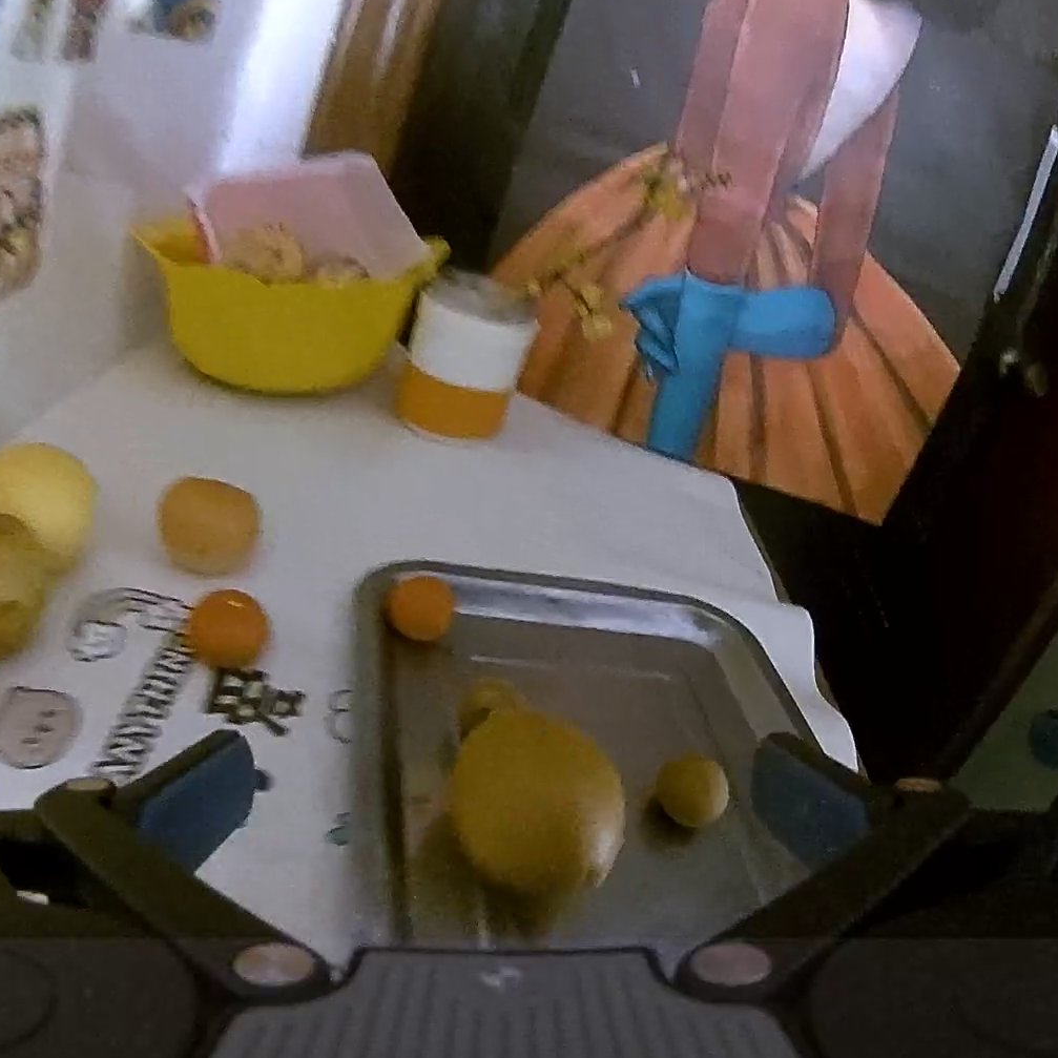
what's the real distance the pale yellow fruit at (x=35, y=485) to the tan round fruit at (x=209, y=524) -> approximately 0.079 metres
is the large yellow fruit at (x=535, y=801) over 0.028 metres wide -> yes
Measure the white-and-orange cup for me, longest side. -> approximately 0.116 metres
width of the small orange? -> approximately 0.031 metres
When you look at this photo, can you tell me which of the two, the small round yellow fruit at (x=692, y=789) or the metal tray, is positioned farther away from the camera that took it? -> the metal tray
